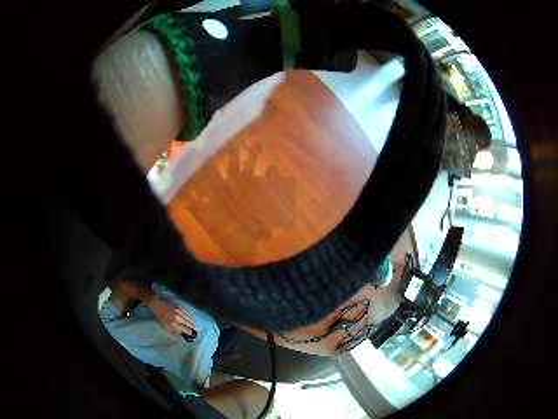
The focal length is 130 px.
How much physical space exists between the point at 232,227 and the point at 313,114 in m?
0.30

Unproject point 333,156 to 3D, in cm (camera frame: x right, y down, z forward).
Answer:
(11.5, -10.3, 27.8)

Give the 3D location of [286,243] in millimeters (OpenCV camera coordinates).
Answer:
(8, 87, 268)

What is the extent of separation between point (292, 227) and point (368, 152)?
0.916ft

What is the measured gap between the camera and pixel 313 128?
0.872ft

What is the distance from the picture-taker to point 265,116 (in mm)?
246

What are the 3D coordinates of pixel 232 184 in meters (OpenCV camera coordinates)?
(-0.097, -0.034, 0.243)

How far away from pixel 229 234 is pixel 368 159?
0.38 m

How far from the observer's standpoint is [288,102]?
252 mm

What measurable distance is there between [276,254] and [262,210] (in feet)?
0.32

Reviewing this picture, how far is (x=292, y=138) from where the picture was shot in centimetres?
25.9

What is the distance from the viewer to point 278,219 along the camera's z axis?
262mm

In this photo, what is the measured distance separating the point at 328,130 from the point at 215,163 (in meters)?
0.26

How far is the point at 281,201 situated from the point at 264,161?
87 mm

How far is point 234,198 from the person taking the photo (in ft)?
0.80

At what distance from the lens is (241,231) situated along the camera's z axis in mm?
250

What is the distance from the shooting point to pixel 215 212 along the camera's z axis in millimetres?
239

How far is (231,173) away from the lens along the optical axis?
0.791 feet
